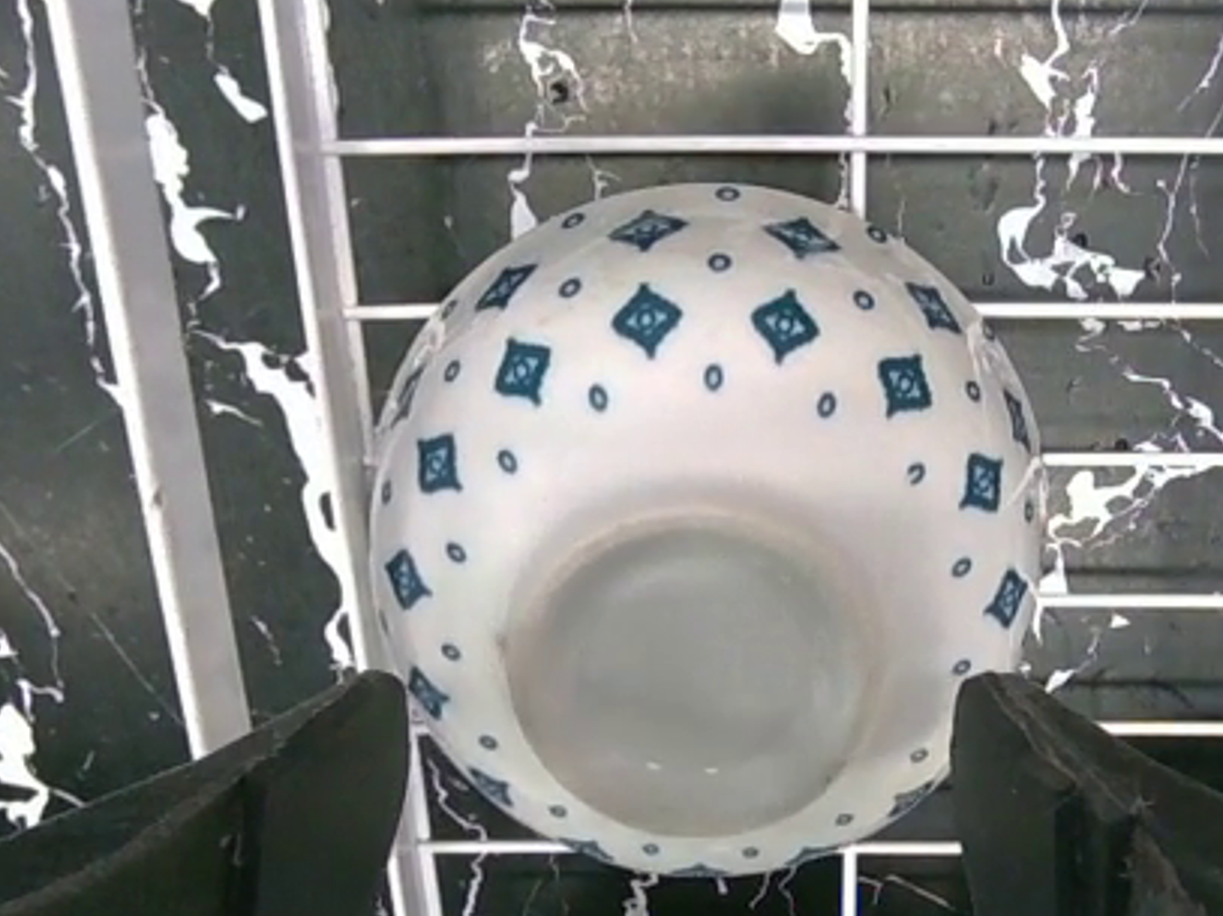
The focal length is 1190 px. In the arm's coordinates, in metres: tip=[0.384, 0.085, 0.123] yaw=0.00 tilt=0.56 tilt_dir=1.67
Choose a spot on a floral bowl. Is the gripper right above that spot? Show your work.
Floral bowl: at (704, 512)
Spot straight below the gripper: (683, 675)
Offset right in the picture ≈ 0.002 m
Offset up in the picture ≈ 0.021 m
Picture right, in the arm's axes = (cos(yaw), sin(yaw)) = (cos(0.00), sin(0.00)) = (1.000, 0.000)
Picture up, in the arm's axes = (-sin(yaw), cos(yaw)) = (0.000, 1.000)
Move = offset right × picture right + offset up × picture up = 0.002 × (1.000, 0.000) + 0.021 × (0.000, 1.000) = (0.002, 0.021) m
New position = tip + move = (0.384, 0.085) + (0.002, 0.021) = (0.386, 0.106) m
Distance to move = √(0.002² + 0.021²) = 0.021 m
Lined up (within 0.02 m)? 0.021 ≥ 0.02, so no
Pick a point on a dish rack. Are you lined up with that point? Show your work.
Dish rack: at (431, 872)
Spot straight below the gripper: (683, 675)
Offset right in the picture ≈ -0.056 m
Offset up in the picture ≈ -0.071 m
Picture right, in the arm's axes = (cos(yaw), sin(yaw)) = (cos(0.00), sin(0.00)) = (1.000, 0.000)
Picture up, in the arm's axes = (-sin(yaw), cos(yaw)) = (0.000, 1.000)
Move = offset right × picture right + offset up × picture up = -0.056 × (1.000, 0.000) + (-0.071) × (0.000, 1.000) = (-0.056, -0.071) m
New position = tip + move = (0.384, 0.085) + (-0.056, -0.071) = (0.328, 0.014) m
Distance to move = √((-0.056)² + (-0.071)²) = 0.090 m
Lined up (within 0.02 m)? 0.090 ≥ 0.02, so no
